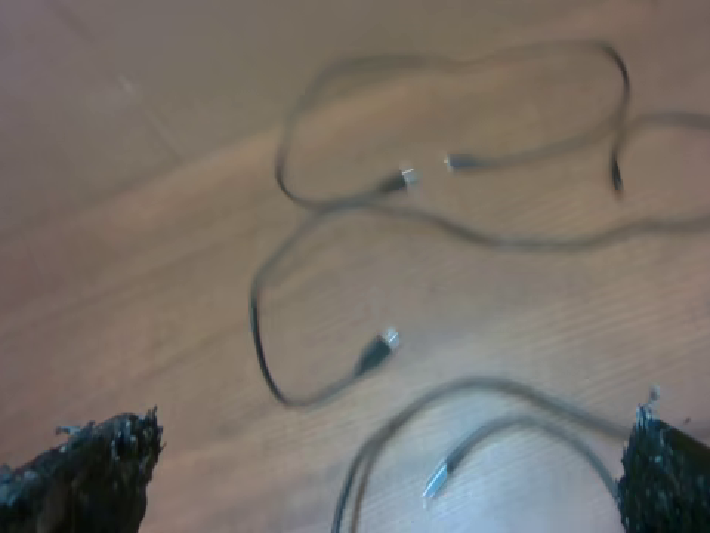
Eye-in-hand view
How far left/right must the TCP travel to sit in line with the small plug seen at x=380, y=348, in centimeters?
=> 1.4 centimeters to the left
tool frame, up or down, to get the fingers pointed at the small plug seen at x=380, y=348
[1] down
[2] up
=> 1
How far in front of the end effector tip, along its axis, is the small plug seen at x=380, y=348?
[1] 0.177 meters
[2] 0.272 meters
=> 2
